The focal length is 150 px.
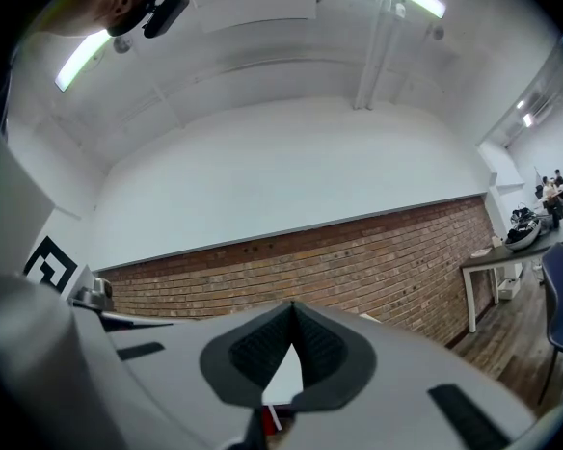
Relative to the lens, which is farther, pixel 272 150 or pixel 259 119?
pixel 259 119

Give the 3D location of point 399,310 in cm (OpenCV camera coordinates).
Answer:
(88.3, 64.5, 79.8)

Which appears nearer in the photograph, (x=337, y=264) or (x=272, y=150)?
(x=337, y=264)

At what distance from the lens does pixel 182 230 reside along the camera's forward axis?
1.045 m

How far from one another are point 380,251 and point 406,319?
595 millimetres

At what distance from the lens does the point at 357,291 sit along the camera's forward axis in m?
0.898

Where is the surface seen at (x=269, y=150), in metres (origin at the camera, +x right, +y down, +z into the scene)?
(-0.113, -0.664, 1.235)

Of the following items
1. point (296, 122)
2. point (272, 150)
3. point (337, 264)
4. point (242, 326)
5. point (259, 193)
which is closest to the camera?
point (242, 326)

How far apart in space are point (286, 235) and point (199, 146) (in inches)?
52.94

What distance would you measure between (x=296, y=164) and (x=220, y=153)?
2.464 ft

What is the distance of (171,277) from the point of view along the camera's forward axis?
1075mm

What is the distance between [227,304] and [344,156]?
1.517 meters

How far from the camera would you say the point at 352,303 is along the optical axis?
874 mm

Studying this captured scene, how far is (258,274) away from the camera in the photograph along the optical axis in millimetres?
1018

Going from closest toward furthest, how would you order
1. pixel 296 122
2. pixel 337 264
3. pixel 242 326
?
pixel 242 326 → pixel 337 264 → pixel 296 122

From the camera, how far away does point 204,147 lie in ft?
4.458

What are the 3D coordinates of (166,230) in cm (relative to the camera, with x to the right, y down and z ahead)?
(-96.9, 4.0, 106.5)

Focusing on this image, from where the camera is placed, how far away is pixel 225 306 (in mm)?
957

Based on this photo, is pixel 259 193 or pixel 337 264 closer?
pixel 337 264

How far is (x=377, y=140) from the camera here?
1.198 meters

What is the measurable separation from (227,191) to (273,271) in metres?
0.710

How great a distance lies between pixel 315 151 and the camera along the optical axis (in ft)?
3.883

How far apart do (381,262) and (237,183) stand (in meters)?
1.283
